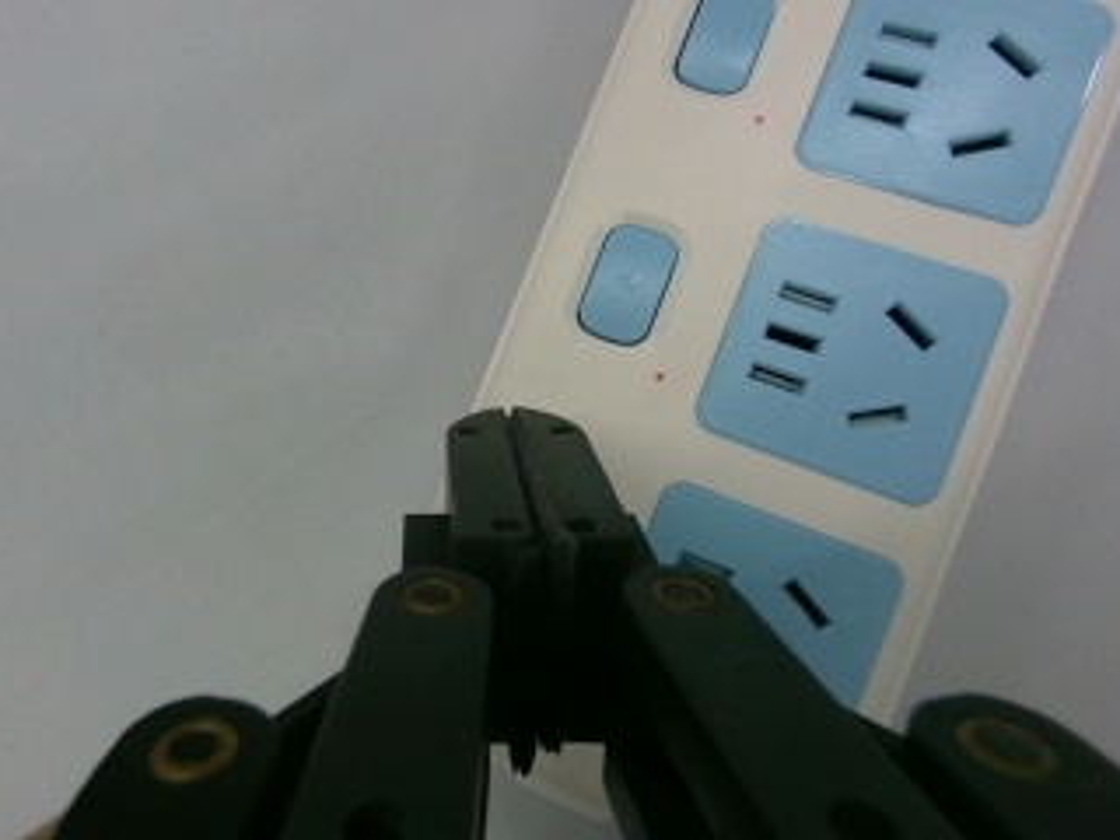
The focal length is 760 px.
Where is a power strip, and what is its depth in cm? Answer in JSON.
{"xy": [831, 334], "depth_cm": 10.9}
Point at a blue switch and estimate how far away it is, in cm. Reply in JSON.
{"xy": [624, 285], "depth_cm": 11.6}
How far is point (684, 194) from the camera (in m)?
0.12
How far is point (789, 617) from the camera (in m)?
0.11
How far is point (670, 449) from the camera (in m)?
0.11
